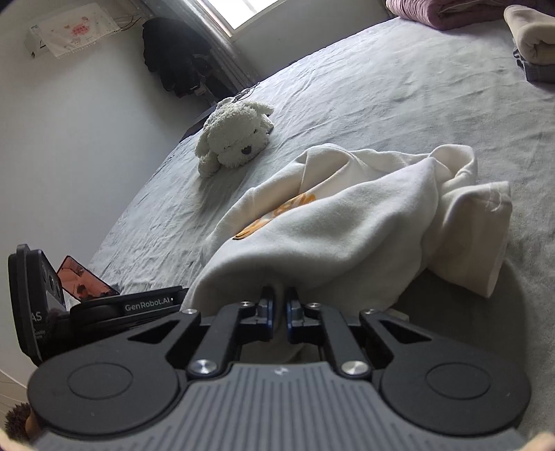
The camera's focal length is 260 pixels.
1. Need depth of the spot at pixel (309, 88) from the camera.
(A) 36.6cm
(B) 63.4cm
(B)
2. Looking at this photo, what's the depth of the spot at pixel (102, 156)?
(A) 157.4cm
(B) 339.2cm
(C) 730.8cm
(A)
3. Could you estimate how far the spot at pixel (428, 266) is from the camera?
(A) 14.4cm
(B) 22.5cm
(C) 35.1cm
(D) 54.7cm
(A)
4. Is the camera more than 88cm away from the spot at pixel (160, 135)?
(A) No
(B) Yes
(B)
5. How far away from the viewer does the spot at pixel (437, 35) sit?
(A) 43.7cm
(B) 20.5cm
(A)
6. what's the real distance the spot at pixel (370, 84) to the spot at pixel (160, 135)
(A) 210.8cm
(B) 361.0cm
(C) 618.3cm
(D) 123.1cm
(A)
7. What distance separates the spot at pixel (370, 84) from the camera?
(A) 93.5cm
(B) 42.8cm
(B)
8. How far away from the viewer does the spot at pixel (461, 296) sit?
(A) 28.2cm
(B) 12.9cm
(B)
